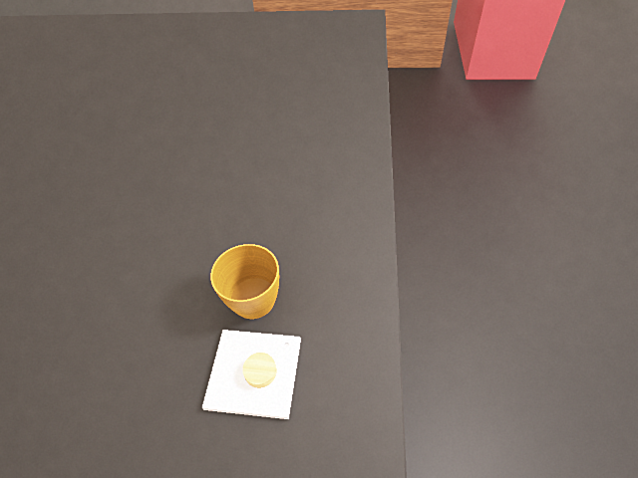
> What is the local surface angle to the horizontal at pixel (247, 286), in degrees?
1 degree.
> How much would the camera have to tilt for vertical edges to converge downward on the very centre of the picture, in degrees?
37 degrees.
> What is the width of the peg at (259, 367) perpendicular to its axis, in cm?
3.5 centimetres.
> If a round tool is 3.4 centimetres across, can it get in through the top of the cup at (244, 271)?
Yes.
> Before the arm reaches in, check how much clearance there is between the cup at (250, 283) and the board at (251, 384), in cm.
1.7 centimetres.
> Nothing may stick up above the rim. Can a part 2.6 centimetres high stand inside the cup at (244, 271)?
Yes.
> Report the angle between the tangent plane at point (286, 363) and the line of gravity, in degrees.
90 degrees.
